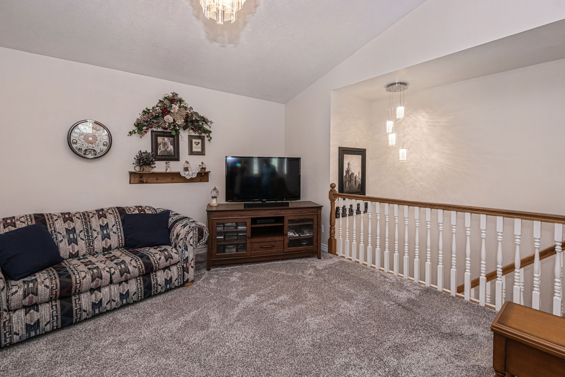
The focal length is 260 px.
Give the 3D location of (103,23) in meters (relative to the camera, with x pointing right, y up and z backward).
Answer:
(-1.71, 1.58, -2.60)

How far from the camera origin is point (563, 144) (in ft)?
8.34

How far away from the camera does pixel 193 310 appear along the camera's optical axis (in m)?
2.34

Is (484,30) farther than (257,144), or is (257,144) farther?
(257,144)

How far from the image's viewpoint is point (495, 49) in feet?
7.57

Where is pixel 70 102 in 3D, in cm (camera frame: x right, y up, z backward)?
(-242, 99, -316)

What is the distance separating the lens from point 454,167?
11.2 ft

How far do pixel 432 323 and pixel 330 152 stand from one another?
7.92 feet

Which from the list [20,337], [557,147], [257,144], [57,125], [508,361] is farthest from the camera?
[257,144]

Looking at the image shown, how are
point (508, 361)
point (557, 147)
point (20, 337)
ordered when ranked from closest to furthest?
point (508, 361), point (20, 337), point (557, 147)

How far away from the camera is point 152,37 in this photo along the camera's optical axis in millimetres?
2840

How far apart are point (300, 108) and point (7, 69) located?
3.47m

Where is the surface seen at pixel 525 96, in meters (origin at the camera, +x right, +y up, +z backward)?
(2.75, 1.04, -2.76)

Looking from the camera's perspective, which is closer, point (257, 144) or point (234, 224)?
point (234, 224)

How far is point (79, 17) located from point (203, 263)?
9.57 ft

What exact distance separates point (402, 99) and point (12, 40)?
184 inches

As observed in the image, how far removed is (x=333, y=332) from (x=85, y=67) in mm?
3881

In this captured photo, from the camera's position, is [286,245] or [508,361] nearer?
[508,361]

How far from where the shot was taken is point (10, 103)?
2893 mm

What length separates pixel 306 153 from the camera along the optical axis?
14.0 feet

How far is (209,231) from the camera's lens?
3307mm

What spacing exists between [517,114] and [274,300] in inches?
133

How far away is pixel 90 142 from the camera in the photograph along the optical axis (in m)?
3.25
